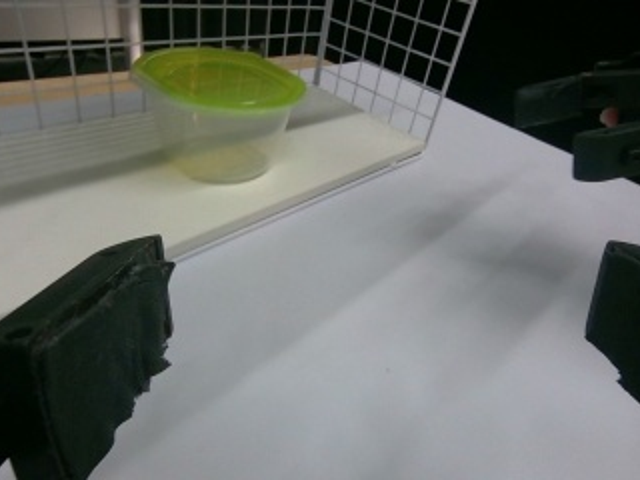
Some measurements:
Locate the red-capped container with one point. I can't answer that: there isn't a red-capped container in the photo.
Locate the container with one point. 217,113
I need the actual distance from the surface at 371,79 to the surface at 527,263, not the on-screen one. Looks like 0.382 metres.
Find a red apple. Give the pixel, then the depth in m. I can't spot any red apple.
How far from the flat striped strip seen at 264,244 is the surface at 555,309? I don't see the flat striped strip anywhere in the frame.
